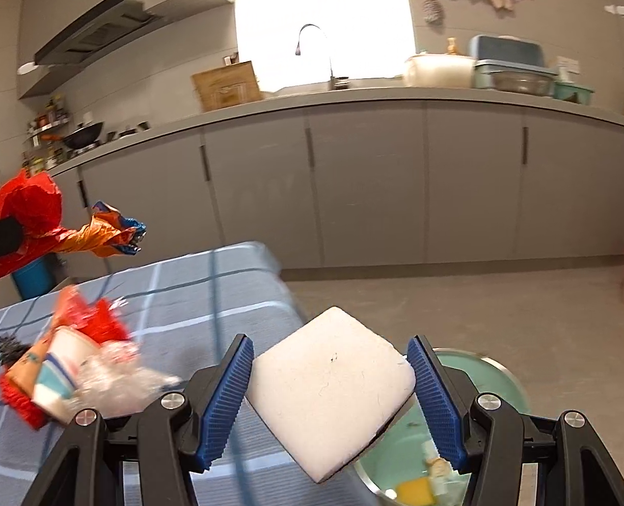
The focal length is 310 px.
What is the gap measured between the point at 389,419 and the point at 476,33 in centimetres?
185.2

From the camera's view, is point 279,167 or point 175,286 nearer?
point 175,286

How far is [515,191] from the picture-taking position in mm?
1028

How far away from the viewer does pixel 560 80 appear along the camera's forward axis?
911 millimetres

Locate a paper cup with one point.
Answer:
(63, 376)

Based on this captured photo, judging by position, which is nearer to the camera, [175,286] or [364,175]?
[175,286]

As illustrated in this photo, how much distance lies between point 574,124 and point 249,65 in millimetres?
1515

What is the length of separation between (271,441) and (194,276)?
0.321 m

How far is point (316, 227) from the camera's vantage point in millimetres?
1237

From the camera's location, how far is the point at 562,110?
32.76 inches

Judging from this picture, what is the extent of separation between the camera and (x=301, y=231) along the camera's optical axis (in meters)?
1.254

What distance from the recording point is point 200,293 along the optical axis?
0.420 metres

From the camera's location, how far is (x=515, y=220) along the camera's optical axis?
107.8 cm

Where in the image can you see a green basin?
(491, 386)

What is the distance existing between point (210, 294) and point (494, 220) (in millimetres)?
1115

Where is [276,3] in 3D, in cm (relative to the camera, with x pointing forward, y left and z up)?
(131.0, 21.4, 136.2)

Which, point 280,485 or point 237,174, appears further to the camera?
point 237,174

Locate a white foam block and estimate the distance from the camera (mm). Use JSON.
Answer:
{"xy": [328, 386], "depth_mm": 103}

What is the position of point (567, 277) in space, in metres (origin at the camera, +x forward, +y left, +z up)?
(1.079, -1.158, -0.102)

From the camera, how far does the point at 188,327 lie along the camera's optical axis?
1.146 ft
